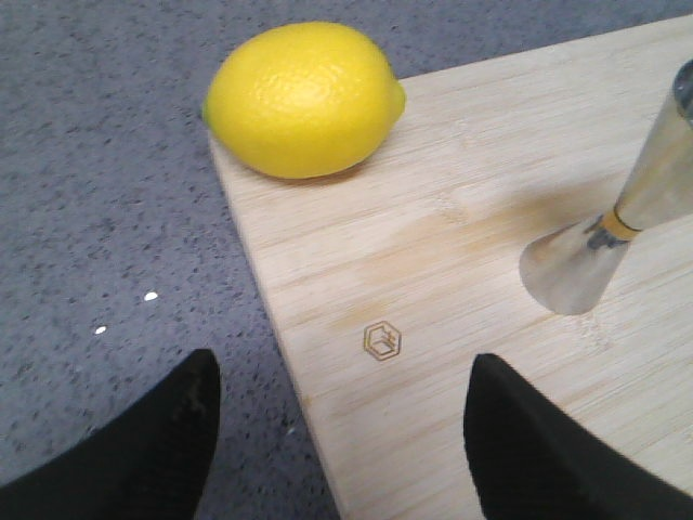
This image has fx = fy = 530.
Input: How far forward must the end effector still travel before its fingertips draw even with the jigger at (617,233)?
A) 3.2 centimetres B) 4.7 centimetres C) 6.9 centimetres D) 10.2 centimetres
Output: D
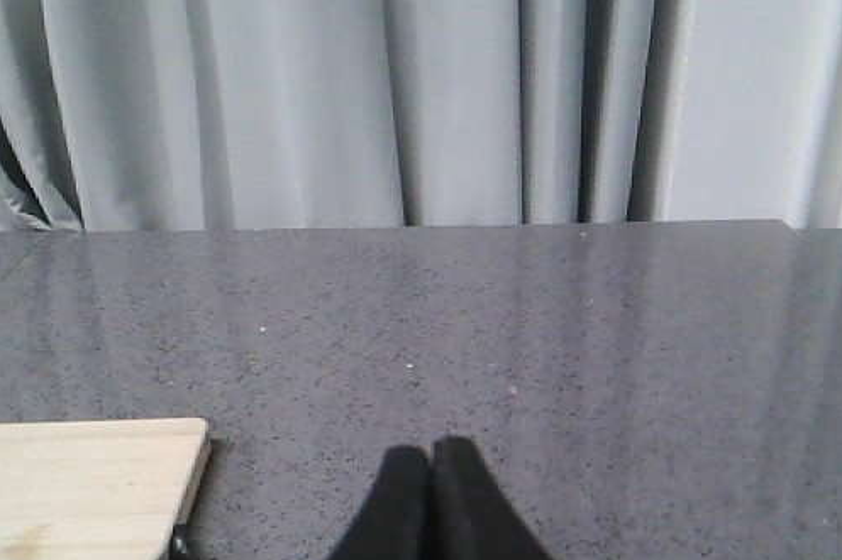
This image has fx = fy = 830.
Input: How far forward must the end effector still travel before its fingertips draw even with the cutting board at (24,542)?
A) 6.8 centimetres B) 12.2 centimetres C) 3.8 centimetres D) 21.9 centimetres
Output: D
